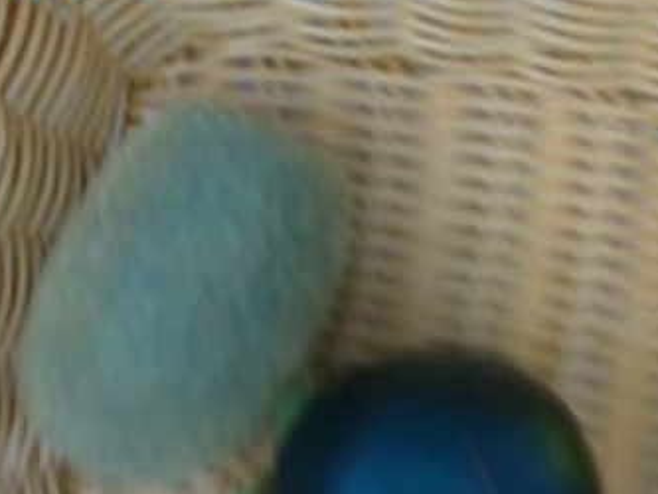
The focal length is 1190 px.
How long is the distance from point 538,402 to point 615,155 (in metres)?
0.081

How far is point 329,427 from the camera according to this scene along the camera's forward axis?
0.701ft

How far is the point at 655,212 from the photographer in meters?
0.280

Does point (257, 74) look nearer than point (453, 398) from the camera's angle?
No

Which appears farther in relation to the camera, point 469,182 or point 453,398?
point 469,182

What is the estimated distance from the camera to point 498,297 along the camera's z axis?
0.278m

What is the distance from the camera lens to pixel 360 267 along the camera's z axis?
10.90 inches

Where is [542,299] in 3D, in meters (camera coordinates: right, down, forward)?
(0.049, 0.012, 0.278)

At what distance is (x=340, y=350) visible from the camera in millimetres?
275

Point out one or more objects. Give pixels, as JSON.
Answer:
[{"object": "kiwi", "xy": [186, 287]}]

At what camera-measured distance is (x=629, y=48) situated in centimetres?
25.7

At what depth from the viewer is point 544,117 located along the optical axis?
28.1 centimetres

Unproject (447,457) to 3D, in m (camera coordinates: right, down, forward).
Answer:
(0.020, 0.036, 0.205)

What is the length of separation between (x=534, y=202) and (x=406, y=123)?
0.114 feet

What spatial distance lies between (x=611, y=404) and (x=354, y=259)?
0.219ft

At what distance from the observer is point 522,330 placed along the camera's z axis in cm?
27.8

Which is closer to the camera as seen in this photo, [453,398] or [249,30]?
[453,398]

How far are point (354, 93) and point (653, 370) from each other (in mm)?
93
